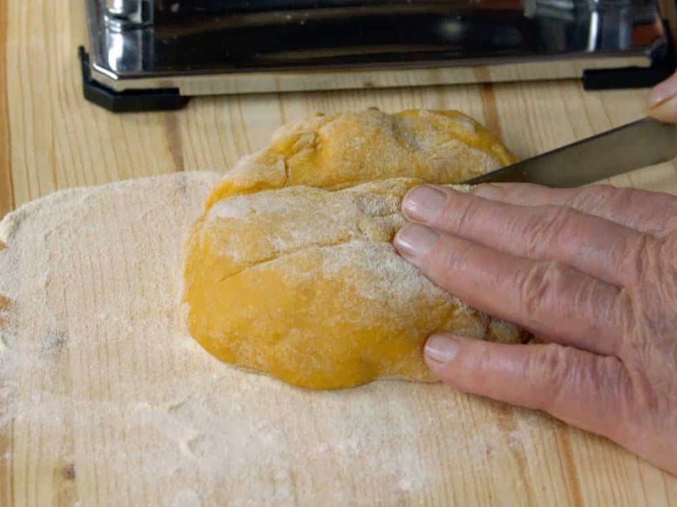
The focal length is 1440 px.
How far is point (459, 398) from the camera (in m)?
0.418
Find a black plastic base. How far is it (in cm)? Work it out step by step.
Location: (128, 96)
Opposite edges: (83, 82), (182, 107)
Span in pixels = sqrt((182 - 83)^2 + (107 - 82)^2) = 102 px
Real span ≈ 3.5 cm
Depth = focal length * real span / span in pixels = 1440 * 3.5 / 102 = 49.4 cm
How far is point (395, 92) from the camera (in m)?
0.511
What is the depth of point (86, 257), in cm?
44.7
